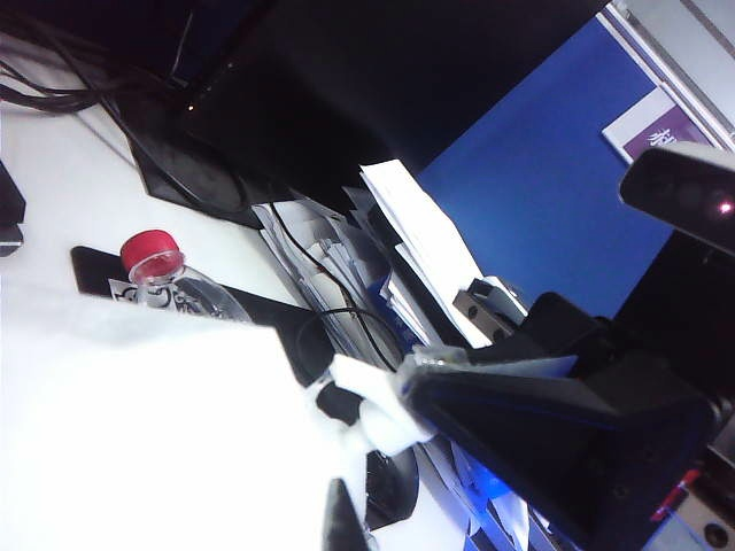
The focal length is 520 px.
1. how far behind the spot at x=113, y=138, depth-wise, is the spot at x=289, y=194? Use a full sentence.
Seen from the camera, the spot at x=289, y=194 lies further off than the spot at x=113, y=138 by about 19.4 centimetres.
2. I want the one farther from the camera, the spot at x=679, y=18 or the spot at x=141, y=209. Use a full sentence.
Of the spot at x=679, y=18 and the spot at x=141, y=209, the more remote from the camera is the spot at x=679, y=18.
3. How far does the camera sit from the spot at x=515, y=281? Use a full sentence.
In this image, the depth of the spot at x=515, y=281 is roughly 70.1 centimetres.
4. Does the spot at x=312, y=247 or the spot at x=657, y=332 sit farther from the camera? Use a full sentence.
Between the spot at x=657, y=332 and the spot at x=312, y=247, the one that lies farther from the camera is the spot at x=312, y=247.
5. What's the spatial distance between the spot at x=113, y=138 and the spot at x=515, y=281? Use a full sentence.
As the crow flies, the spot at x=113, y=138 to the spot at x=515, y=281 is 49.9 centimetres.
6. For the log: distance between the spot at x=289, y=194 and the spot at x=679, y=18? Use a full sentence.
As the crow flies, the spot at x=289, y=194 to the spot at x=679, y=18 is 54.5 centimetres.
